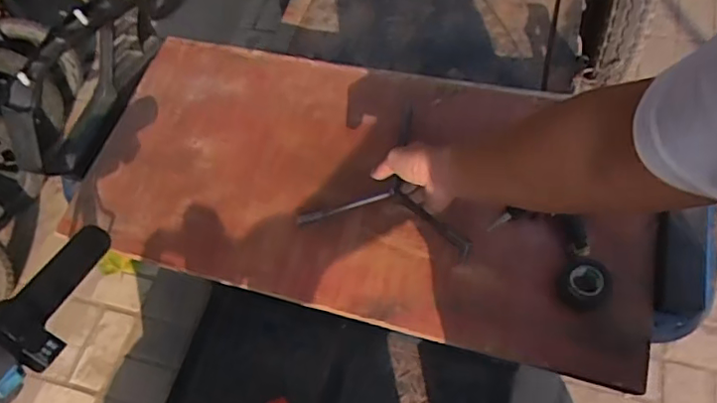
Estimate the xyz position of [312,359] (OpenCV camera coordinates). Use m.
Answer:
(-0.083, 0.284, 1.053)

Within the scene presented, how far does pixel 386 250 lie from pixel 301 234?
11.3 cm

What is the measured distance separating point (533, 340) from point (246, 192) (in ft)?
1.382

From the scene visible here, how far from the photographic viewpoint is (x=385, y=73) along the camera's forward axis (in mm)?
876

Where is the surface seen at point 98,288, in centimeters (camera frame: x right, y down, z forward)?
(-63.0, 21.1, 142.2)

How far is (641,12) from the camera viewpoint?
1.224 m

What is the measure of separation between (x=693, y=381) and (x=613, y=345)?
0.711m

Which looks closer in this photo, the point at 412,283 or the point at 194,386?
the point at 412,283

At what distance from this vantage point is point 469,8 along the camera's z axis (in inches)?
42.93

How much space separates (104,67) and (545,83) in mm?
769

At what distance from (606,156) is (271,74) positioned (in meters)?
0.613

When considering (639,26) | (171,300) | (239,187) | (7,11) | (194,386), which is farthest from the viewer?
(7,11)

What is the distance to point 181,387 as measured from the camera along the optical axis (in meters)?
1.033

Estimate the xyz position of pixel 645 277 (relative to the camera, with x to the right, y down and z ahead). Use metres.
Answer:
(0.339, 0.090, 0.693)

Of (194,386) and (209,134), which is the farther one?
(194,386)

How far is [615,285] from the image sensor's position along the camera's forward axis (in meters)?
0.696

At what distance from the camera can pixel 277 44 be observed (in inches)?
69.90

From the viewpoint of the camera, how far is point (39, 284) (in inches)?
19.56

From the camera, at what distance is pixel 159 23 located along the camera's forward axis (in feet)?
5.872

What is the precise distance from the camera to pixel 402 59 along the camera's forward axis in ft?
3.738

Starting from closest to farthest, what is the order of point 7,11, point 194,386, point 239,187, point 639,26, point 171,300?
point 239,187
point 194,386
point 639,26
point 171,300
point 7,11

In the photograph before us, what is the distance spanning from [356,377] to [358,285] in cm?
35.2

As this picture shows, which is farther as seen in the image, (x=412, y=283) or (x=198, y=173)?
(x=198, y=173)
